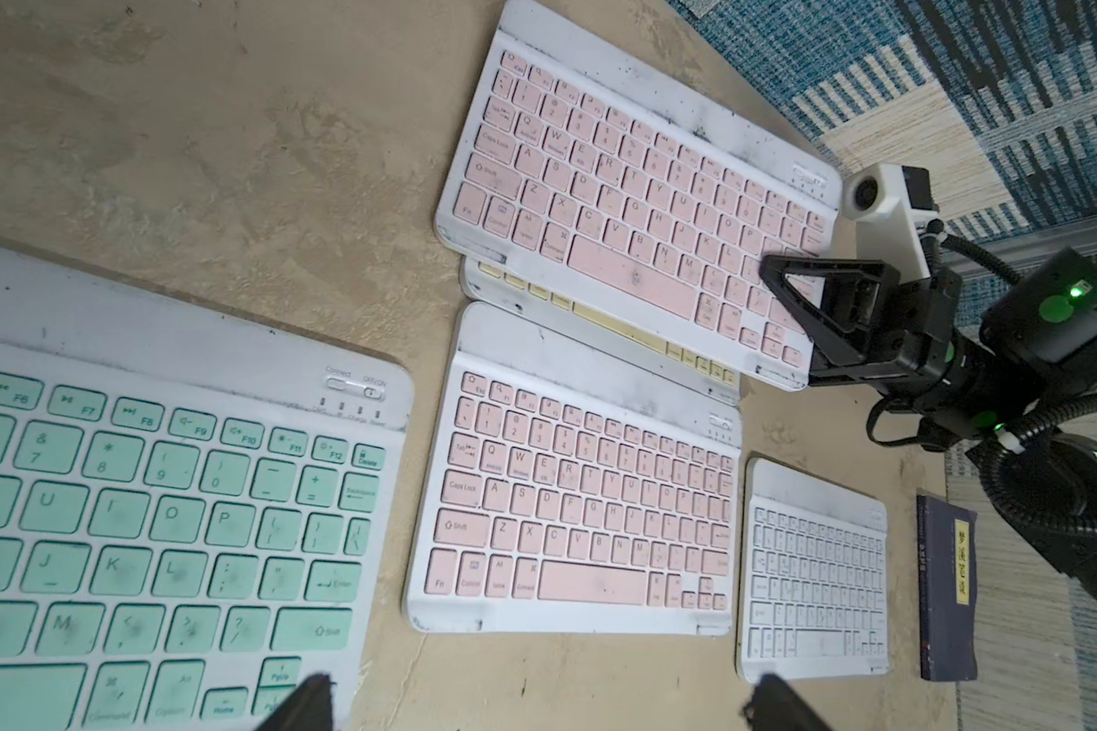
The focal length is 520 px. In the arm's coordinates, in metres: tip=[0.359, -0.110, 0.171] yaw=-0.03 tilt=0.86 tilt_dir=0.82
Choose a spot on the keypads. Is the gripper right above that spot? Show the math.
Keypads: at (572, 489)
Going straight down, the gripper lands at: (330, 538)
Gap right in the picture ≈ 0.126 m
Gap up in the picture ≈ 0.012 m
Picture right, in the arm's axes = (cos(yaw), sin(yaw)) = (cos(-0.03), sin(-0.03)) = (1.000, -0.030)
Picture up, in the arm's axes = (-sin(yaw), cos(yaw)) = (0.030, 1.000)
Move = gap right × picture right + gap up × picture up = 0.126 × (1.000, -0.030) + 0.012 × (0.030, 1.000) = (0.126, 0.008) m
Target = tip + move = (0.359, -0.110) + (0.126, 0.008) = (0.485, -0.102) m
Length of the move = √(0.126² + 0.008²) = 0.126 m
Lined up (within 0.02 m)? 0.126 ≥ 0.02, so no
